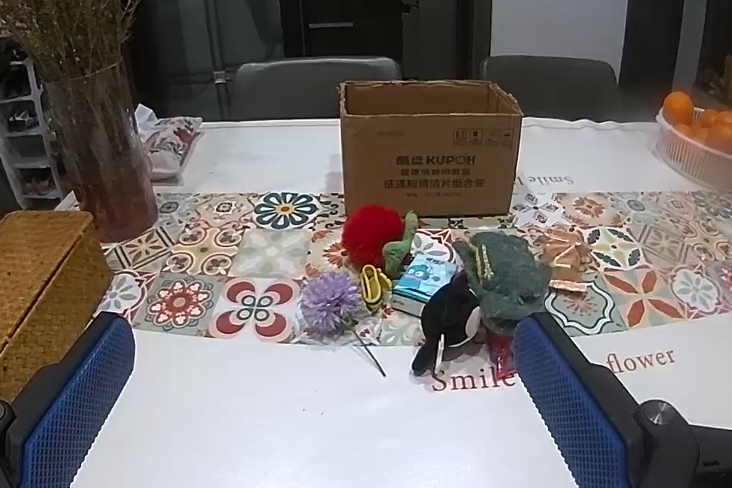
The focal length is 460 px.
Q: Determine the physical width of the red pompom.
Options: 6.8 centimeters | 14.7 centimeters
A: 6.8 centimeters
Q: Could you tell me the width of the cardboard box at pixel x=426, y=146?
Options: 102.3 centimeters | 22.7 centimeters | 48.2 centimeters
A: 22.7 centimeters
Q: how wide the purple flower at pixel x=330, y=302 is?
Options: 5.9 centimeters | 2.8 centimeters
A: 5.9 centimeters
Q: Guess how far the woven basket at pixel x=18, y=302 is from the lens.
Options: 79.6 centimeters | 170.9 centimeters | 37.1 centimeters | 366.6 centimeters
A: 37.1 centimeters
